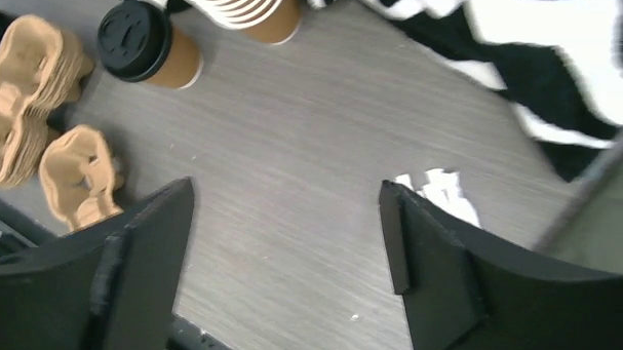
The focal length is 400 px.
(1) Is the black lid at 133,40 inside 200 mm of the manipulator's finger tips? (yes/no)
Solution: no
